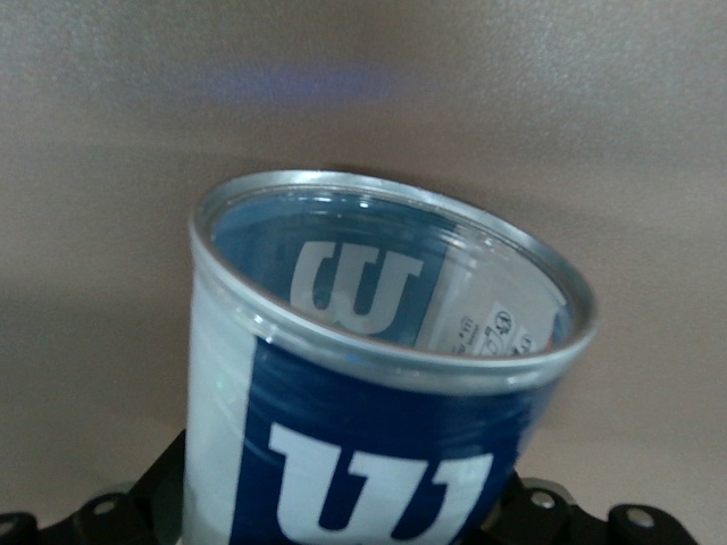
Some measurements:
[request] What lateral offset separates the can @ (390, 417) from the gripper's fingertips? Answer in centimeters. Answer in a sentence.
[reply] The lateral move that lines the hand up with the can is 1.4 cm to the right.
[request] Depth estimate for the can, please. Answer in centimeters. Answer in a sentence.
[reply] In camera coordinates, the can has a depth of 7.9 cm.
